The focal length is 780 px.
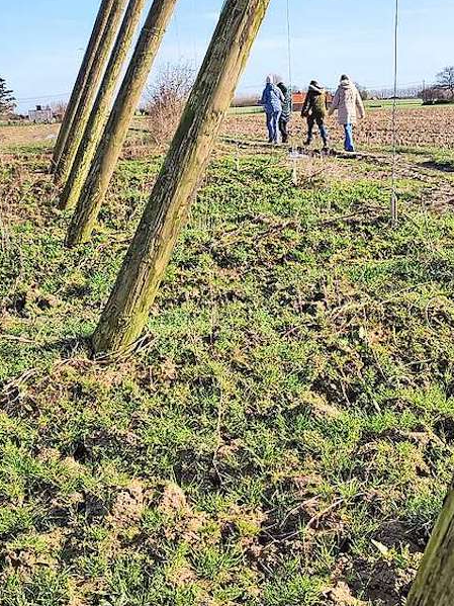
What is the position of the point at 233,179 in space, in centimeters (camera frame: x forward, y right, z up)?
(1240, 10, 196)

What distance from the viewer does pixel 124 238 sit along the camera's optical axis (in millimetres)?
9193

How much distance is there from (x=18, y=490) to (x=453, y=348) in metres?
3.21

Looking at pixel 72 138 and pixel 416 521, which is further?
pixel 72 138

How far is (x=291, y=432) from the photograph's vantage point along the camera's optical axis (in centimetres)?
458

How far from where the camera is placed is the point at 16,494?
13.4 feet

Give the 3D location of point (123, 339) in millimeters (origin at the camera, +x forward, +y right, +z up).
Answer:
(5632, -735, -259)

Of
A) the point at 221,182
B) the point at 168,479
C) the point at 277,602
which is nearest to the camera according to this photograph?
the point at 277,602

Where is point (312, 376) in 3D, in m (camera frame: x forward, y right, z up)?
(5.25, 0.58, -0.49)

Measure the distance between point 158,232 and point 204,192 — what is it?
238 inches

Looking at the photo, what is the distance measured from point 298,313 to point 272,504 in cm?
280

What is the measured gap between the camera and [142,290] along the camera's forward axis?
5568 mm

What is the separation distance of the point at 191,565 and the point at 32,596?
2.20 ft

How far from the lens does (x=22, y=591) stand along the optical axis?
3.30 metres

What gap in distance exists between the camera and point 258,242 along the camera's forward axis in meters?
8.65

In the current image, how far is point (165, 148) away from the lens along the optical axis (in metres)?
17.1

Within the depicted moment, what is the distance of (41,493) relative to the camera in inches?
161

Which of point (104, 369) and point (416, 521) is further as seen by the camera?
point (104, 369)

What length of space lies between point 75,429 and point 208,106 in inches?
89.0

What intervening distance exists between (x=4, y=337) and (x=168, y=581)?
3316mm

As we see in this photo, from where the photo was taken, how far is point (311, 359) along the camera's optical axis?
553cm

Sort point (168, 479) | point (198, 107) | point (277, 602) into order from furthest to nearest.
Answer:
point (198, 107)
point (168, 479)
point (277, 602)

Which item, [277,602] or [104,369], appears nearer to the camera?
[277,602]
